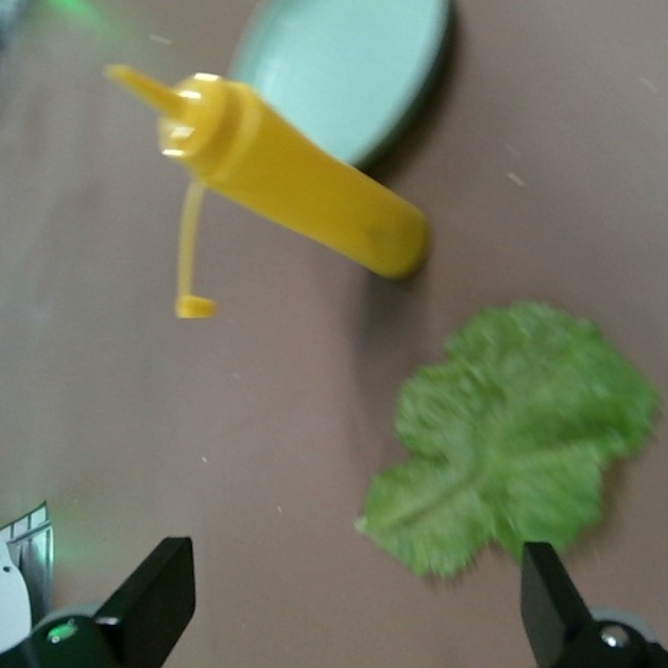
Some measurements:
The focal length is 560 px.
Along the direction of approach, how far does the yellow squeeze bottle lie ahead of the tips (meters)? Just the number. -> 0.079
Distance from the jaw tips to the crinkled green lettuce leaf along the approach axis (meters)? Just the number. -> 0.102
Is the crinkled green lettuce leaf sitting left or right of the fingertips? -> right
Tell me the horizontal and vertical moves to align the end effector with the yellow squeeze bottle. I need it in meters. -> 0.053 left / 0.132 up
